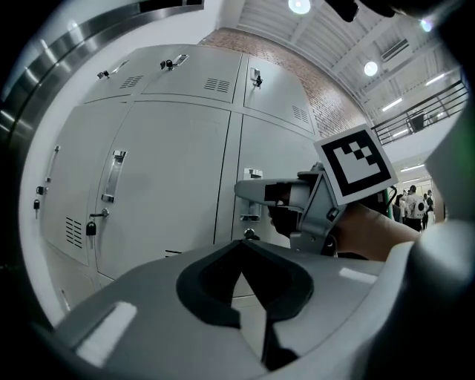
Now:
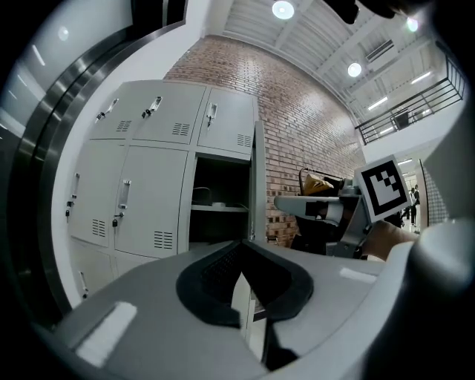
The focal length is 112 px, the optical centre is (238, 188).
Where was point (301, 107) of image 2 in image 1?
[323, 101]
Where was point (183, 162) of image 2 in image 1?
[224, 124]
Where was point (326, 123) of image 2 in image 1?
[346, 121]
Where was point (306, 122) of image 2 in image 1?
[330, 117]
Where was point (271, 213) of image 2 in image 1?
hidden
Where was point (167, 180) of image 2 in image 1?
[194, 152]
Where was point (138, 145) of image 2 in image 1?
[148, 100]
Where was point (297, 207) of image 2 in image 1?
moved
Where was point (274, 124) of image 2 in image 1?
hidden
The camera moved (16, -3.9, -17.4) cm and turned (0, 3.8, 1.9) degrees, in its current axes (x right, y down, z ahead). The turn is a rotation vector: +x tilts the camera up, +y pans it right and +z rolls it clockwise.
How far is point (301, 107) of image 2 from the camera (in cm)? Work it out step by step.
Match in image 1: (323, 101)
Lens distortion: too large to triangulate
Depth by eye ≈ 154.3 cm
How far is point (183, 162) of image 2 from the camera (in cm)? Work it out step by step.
Match in image 1: (224, 124)
Lens distortion: too large to triangulate
Depth by eye ≈ 40.4 cm
